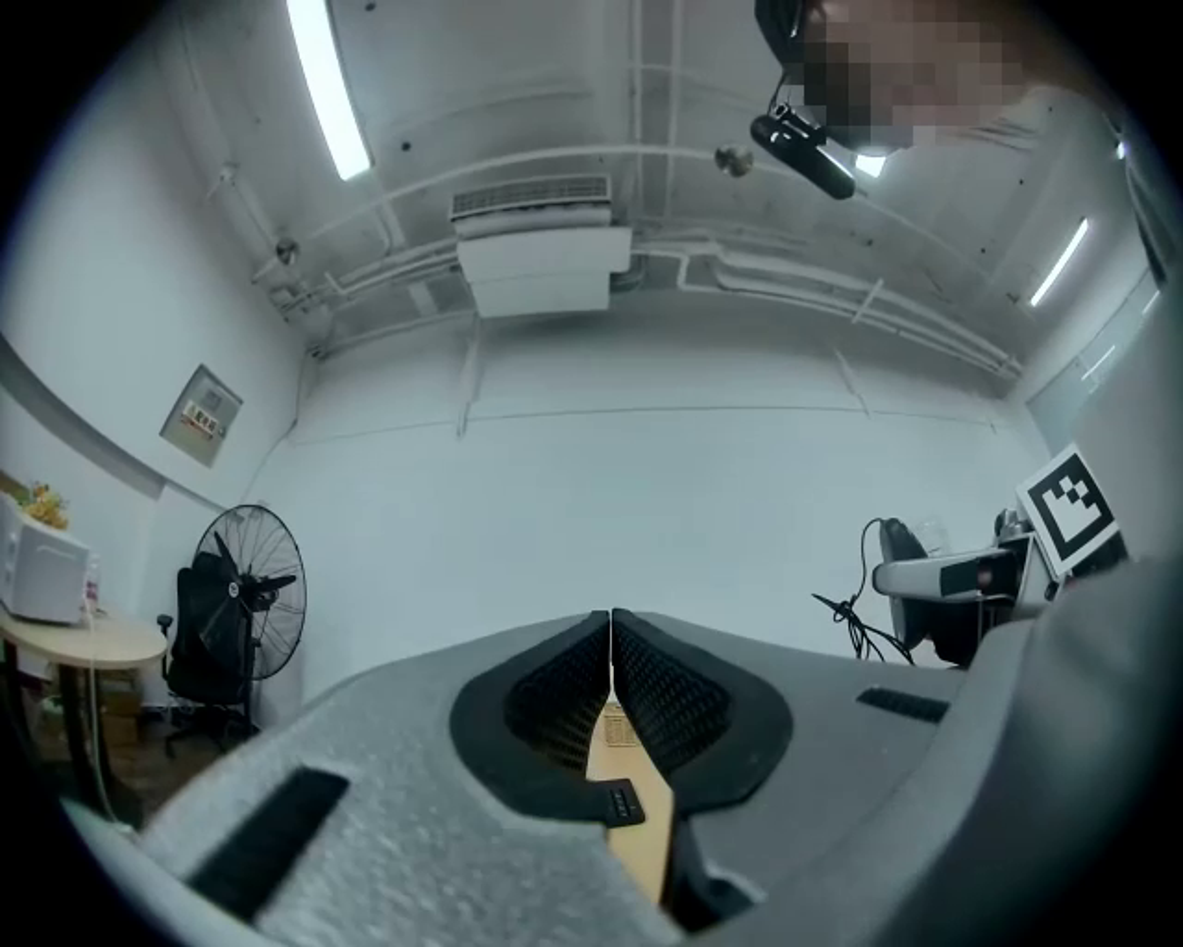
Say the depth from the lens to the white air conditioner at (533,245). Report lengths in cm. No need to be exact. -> roughly 124 cm
